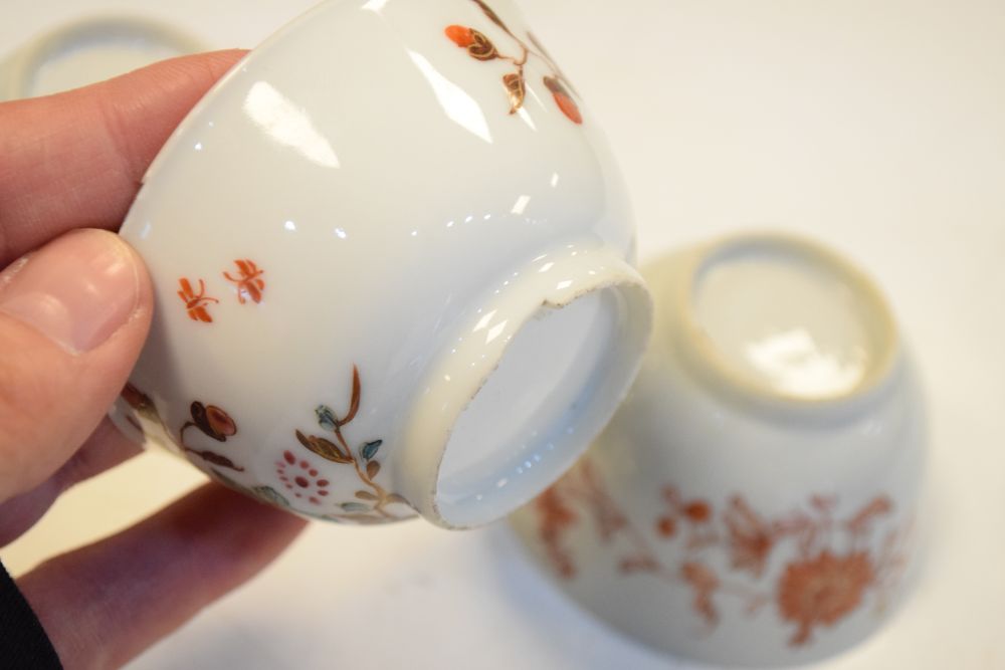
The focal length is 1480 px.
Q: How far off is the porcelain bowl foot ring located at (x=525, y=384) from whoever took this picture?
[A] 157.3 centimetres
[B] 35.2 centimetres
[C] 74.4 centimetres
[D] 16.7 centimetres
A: D
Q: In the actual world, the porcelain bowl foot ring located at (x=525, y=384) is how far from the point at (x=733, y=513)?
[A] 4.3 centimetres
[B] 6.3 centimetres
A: A
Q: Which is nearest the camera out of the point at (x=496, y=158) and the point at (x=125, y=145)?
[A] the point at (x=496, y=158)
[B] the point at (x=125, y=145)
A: A
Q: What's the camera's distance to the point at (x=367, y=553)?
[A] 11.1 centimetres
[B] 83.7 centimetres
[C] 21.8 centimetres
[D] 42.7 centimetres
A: C
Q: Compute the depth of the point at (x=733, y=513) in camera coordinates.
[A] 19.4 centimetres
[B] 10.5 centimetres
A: A
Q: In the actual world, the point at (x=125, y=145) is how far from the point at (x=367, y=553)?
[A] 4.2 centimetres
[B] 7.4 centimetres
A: B
